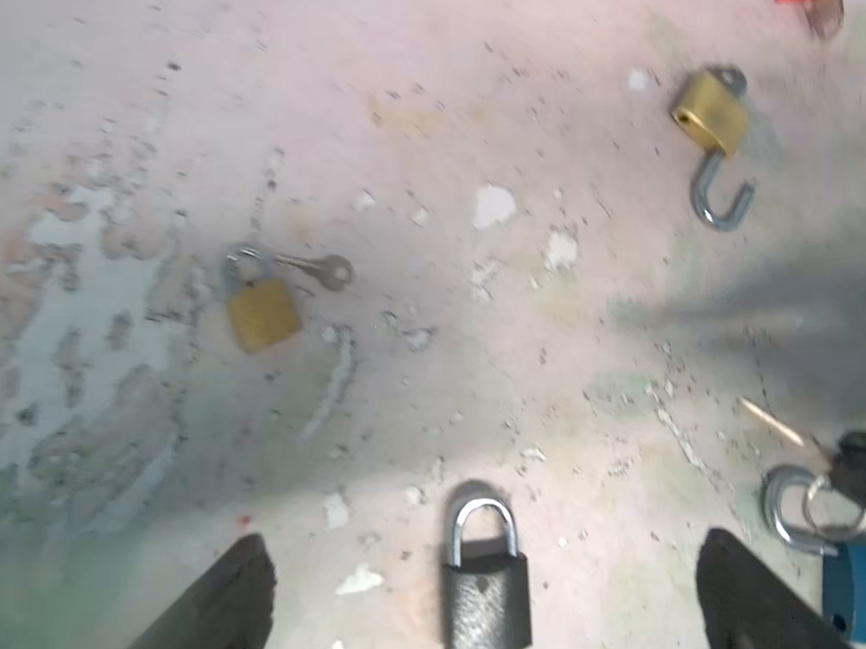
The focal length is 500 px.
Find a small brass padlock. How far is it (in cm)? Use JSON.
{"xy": [263, 315], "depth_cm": 17.8}
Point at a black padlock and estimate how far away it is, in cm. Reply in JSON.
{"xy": [486, 585], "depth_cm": 18.0}
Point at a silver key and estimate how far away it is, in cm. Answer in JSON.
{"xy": [332, 269], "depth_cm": 19.6}
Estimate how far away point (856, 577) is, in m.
0.215
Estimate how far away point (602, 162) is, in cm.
23.6
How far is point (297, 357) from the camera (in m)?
0.187
